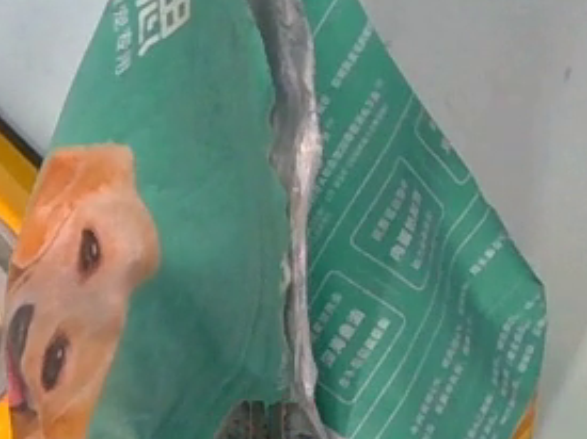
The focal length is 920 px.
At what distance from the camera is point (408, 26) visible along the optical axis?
0.558 metres

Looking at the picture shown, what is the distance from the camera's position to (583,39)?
53.6cm

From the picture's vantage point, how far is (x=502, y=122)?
20.66 inches

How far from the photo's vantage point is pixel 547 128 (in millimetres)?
519

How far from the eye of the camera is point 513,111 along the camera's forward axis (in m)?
0.526

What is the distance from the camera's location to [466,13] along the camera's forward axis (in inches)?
21.86

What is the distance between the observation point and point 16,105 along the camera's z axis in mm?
585
